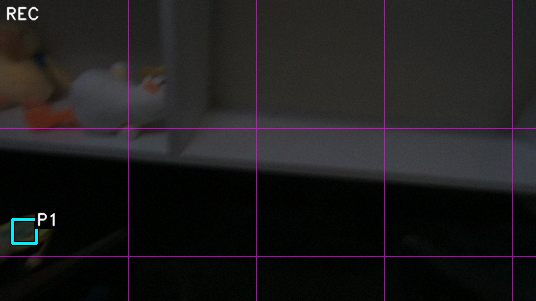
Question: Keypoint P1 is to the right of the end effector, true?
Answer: no

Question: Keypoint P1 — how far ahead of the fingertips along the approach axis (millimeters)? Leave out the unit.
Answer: 132

